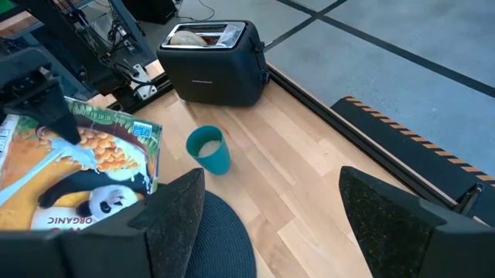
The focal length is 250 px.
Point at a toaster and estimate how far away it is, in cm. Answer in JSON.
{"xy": [213, 62], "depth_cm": 55.2}
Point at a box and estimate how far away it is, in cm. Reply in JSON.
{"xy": [85, 167], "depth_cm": 32.3}
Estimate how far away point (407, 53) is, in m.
1.76
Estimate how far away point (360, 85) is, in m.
1.70
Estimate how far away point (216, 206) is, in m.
0.53
